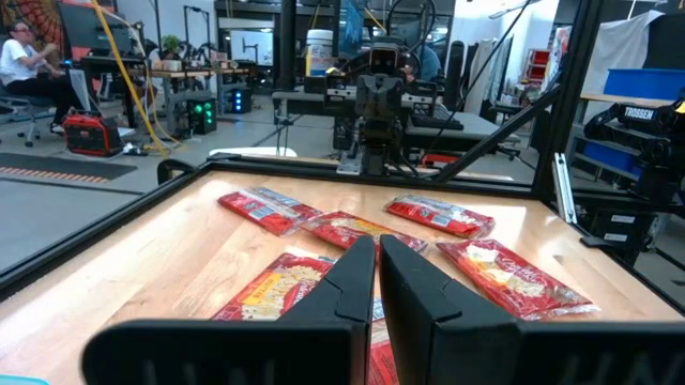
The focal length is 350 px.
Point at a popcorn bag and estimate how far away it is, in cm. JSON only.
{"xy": [429, 212], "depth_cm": 58.4}
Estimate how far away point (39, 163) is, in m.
3.085
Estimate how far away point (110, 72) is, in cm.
358.6
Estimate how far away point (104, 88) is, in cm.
379.4
